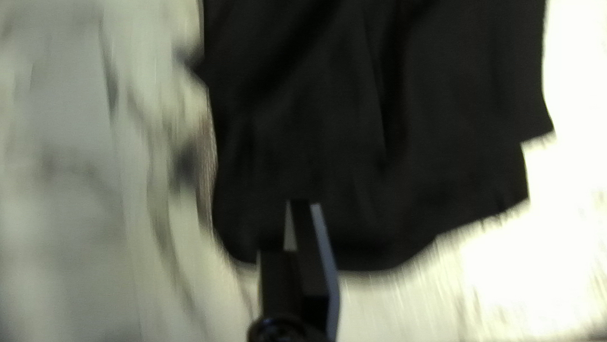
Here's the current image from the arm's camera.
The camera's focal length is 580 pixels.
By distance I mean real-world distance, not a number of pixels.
pixel (495, 114) to pixel (120, 325) dist: 36.5 centimeters.
pixel (421, 231) depth (from camera): 49.5 centimeters.
distance between pixel (421, 231) and pixel (439, 112): 9.9 centimeters.
d(pixel (518, 266), pixel (47, 281)): 41.9 centimeters.
distance camera to pixel (47, 281): 49.1 centimeters.
pixel (354, 271) camera distance: 50.1 centimeters.
